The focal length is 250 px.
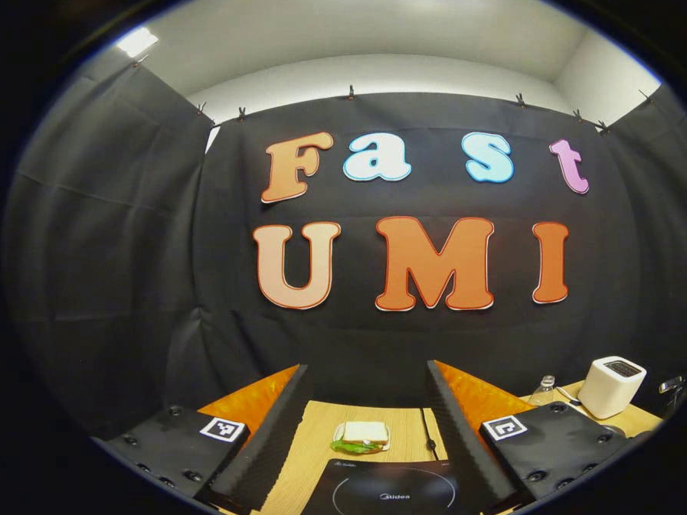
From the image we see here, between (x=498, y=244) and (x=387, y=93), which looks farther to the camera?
(x=387, y=93)

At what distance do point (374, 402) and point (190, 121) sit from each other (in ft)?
4.41

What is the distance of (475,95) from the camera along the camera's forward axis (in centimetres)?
65.7

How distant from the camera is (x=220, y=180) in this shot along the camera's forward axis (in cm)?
77.3

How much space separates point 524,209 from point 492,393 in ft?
2.13

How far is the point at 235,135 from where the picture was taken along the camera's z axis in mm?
819

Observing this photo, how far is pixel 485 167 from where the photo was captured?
56.3cm

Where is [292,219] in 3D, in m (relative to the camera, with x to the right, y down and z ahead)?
(-0.149, -0.124, 0.679)

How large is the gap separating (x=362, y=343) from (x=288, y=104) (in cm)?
105.0

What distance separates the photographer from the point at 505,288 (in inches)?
20.05

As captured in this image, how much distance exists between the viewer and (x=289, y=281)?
2.165ft

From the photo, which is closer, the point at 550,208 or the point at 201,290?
the point at 550,208

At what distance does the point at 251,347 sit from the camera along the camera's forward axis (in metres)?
0.71

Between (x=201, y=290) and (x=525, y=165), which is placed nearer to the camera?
(x=525, y=165)

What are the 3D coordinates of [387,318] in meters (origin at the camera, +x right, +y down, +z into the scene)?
(0.110, 0.176, 0.586)

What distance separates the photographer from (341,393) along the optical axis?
1.988 feet

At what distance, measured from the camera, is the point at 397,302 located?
0.57 m

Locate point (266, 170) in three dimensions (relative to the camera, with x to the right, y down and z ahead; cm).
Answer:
(-26.1, -33.0, 73.6)

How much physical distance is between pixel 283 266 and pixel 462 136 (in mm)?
706

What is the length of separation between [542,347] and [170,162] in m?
1.37

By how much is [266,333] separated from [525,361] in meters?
0.77
